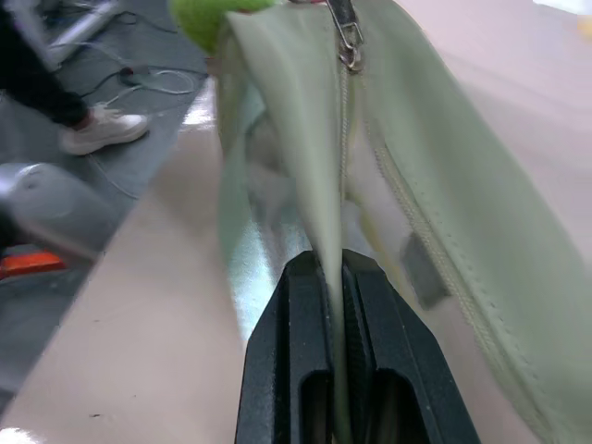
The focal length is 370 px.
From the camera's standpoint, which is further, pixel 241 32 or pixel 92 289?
pixel 92 289

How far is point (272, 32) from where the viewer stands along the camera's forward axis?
0.344 feet

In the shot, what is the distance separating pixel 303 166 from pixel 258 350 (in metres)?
0.043

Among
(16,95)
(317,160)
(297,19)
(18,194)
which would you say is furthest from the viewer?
(16,95)

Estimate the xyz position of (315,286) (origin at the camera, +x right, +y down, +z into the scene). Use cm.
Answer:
(0.5, 1.3, 7.3)

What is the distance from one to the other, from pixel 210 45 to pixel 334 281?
0.110 m

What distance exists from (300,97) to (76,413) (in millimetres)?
198

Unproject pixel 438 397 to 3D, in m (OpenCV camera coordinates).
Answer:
(0.024, 0.028, 0.058)

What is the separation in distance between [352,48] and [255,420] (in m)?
0.109

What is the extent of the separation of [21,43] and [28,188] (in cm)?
71.1

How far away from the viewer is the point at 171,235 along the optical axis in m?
0.252

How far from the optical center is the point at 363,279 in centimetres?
7.5

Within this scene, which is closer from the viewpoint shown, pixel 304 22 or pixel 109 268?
pixel 304 22

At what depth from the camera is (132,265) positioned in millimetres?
236

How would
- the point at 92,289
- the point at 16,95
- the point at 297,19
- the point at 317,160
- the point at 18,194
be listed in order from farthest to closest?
the point at 16,95, the point at 18,194, the point at 92,289, the point at 297,19, the point at 317,160

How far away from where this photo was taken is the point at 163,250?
0.245 metres

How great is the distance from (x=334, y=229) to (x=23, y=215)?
43.1 centimetres

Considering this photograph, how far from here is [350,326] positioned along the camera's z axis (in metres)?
0.072

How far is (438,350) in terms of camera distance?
0.213ft

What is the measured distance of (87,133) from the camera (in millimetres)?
1102

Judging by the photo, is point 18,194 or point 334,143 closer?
point 334,143

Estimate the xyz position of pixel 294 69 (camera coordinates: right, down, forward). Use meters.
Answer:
(0.001, -0.041, 0.098)

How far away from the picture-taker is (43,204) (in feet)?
1.314
